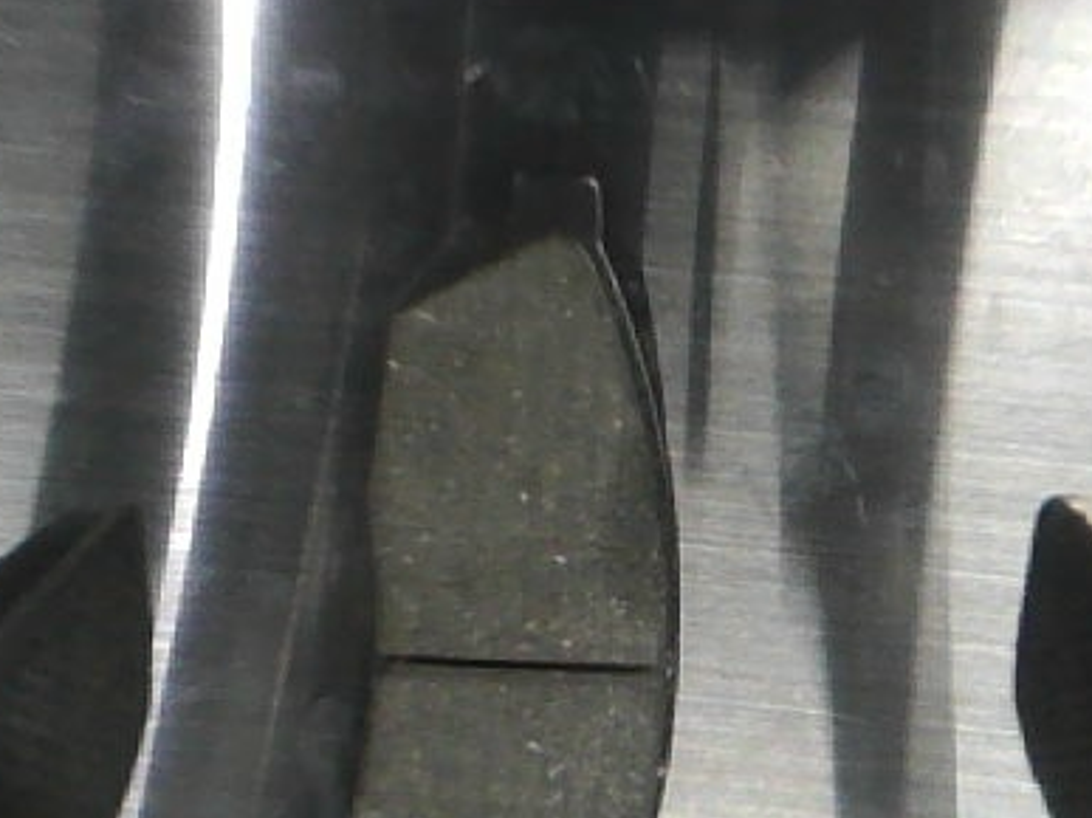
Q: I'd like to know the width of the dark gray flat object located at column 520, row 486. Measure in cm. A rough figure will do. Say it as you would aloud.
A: three centimetres
